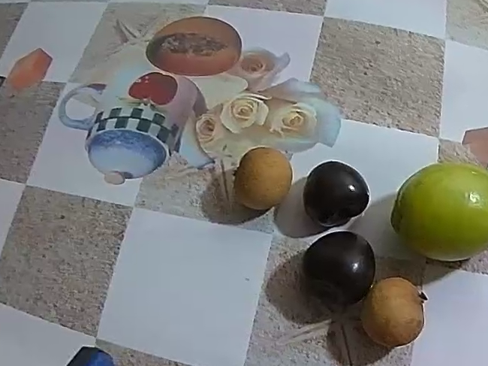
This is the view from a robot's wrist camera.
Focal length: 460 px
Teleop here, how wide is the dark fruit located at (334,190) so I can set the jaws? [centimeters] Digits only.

2.6

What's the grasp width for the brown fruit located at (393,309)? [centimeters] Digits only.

2.3

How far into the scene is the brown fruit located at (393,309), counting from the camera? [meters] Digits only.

0.163

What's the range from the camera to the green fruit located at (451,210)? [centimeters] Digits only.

16.5

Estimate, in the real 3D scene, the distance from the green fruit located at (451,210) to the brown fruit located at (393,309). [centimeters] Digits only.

4.2

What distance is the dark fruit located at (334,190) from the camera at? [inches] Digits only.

7.2

